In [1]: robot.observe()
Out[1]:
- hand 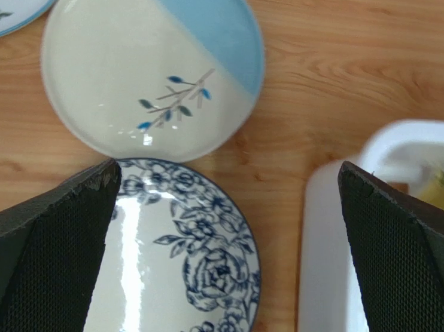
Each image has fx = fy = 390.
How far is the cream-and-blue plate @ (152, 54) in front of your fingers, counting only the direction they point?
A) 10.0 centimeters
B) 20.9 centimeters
B
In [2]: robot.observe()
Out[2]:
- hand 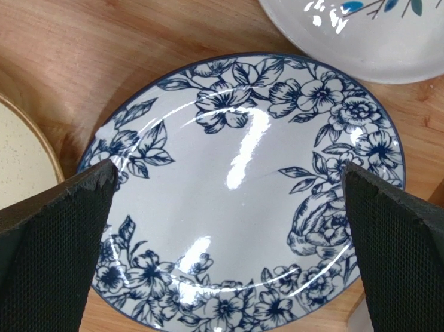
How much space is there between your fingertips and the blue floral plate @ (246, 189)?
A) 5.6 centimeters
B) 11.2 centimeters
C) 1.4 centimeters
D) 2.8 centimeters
B
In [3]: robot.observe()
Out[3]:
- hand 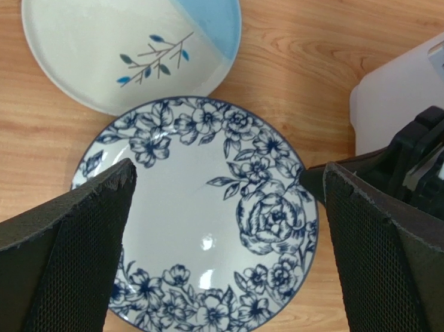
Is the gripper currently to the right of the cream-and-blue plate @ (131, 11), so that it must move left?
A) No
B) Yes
B
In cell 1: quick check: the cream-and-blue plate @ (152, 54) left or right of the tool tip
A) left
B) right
A
